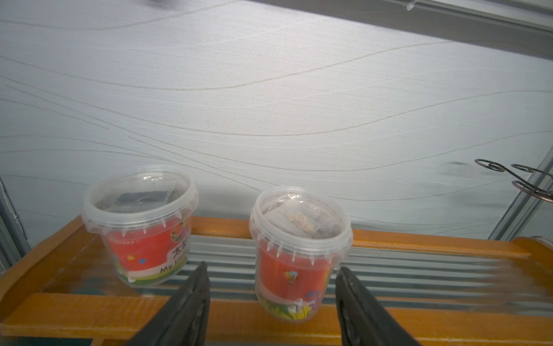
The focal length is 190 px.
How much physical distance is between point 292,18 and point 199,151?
271 mm

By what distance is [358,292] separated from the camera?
7.6 centimetres

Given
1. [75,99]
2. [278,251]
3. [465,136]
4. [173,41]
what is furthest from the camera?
[465,136]

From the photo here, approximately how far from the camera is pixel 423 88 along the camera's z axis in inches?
14.51

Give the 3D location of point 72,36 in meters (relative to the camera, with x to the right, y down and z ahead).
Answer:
(-0.307, -0.186, 0.295)

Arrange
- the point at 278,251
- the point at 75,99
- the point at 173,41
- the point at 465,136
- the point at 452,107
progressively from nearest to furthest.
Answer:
the point at 278,251 < the point at 173,41 < the point at 75,99 < the point at 452,107 < the point at 465,136

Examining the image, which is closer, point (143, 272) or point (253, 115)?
point (143, 272)

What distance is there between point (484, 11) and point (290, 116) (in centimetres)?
31.6

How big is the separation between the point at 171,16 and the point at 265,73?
0.529 feet

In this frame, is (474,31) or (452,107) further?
(452,107)

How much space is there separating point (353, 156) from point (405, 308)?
301 millimetres

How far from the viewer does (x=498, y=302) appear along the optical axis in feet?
0.546

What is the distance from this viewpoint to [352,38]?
325 millimetres

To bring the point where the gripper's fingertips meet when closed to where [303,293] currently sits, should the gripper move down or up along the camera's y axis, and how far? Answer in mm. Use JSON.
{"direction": "down", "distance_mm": 25}

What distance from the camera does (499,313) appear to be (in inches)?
6.21

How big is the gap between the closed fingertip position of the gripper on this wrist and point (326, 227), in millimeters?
52

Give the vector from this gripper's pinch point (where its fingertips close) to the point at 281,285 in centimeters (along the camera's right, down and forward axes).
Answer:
(0.5, 2.0, 2.9)

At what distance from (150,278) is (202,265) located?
7.8 centimetres

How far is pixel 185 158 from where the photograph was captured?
38.8 cm

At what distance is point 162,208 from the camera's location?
0.121 meters

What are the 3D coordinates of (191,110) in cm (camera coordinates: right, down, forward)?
(-14.9, -9.6, 35.3)

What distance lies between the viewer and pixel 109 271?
0.149 metres

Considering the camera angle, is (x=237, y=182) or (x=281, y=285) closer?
(x=281, y=285)

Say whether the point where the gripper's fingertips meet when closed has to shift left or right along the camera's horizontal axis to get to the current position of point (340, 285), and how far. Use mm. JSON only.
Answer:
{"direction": "right", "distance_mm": 32}

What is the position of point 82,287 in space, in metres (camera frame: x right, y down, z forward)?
(-0.135, 0.080, 0.136)

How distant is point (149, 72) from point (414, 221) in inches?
26.04

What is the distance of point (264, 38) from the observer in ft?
1.034
